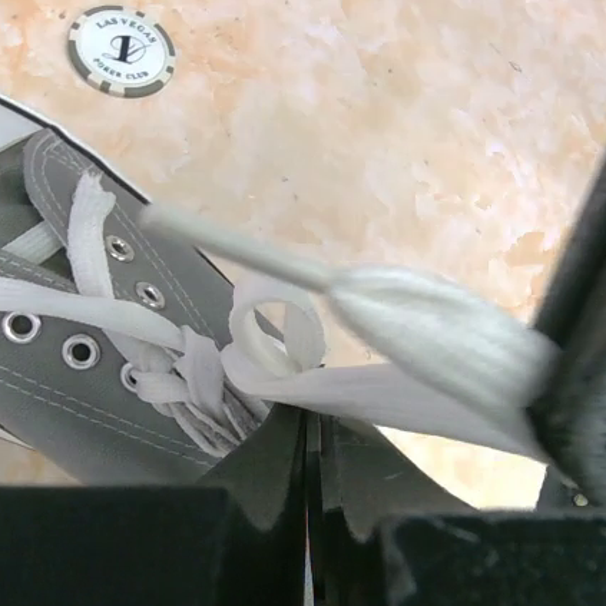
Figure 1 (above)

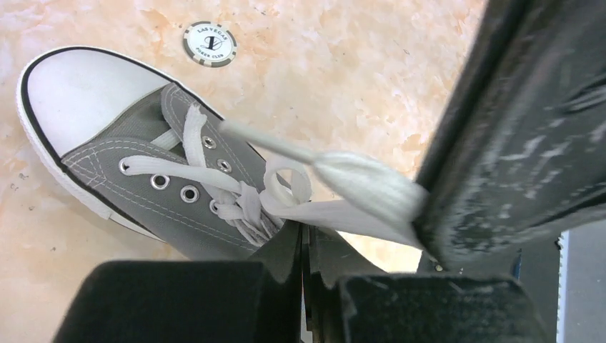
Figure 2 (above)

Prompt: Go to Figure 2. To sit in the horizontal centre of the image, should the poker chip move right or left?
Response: right

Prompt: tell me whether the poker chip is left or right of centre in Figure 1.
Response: left

